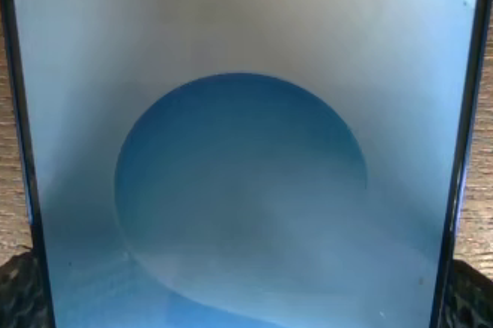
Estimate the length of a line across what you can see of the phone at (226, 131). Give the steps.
Real size: about 7.4 cm
Edges: (18, 131), (469, 131)
Size in the image = 469 - 18 = 451 px
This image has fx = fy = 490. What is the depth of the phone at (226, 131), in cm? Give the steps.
Distance from the camera = focal length * real size / size in the image = 490 * 7.4 / 451 = 8.0 cm
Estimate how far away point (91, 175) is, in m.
0.081
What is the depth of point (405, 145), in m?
0.079
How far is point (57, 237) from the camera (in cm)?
8.5
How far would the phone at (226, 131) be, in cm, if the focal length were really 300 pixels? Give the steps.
Distance from the camera = focal length * real size / size in the image = 300 * 7.4 / 451 = 4.9 cm
